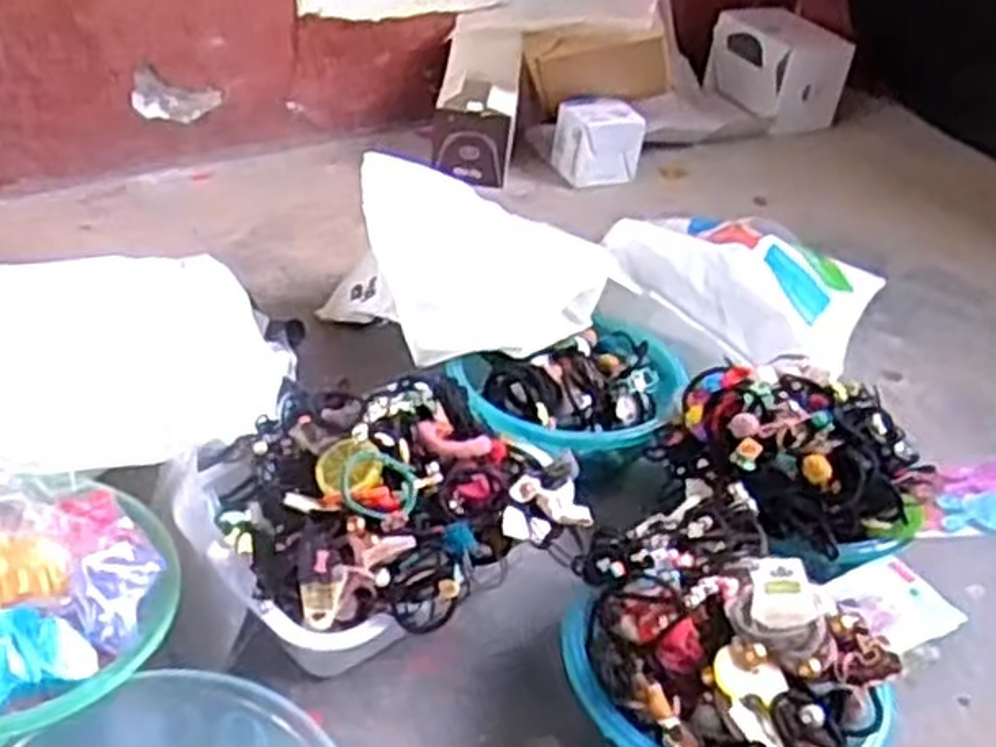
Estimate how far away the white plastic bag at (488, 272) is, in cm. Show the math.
Edges: (363, 157), (614, 274)
True span ≈ 27.6 cm
Apparent span = √((614 − 363)² + (274 − 157)²) = 277 px
Focal length ≈ 1070 px
Depth = focal length × true span ÷ apparent span = 1070 × 27.6 ÷ 277 = 106.6 cm
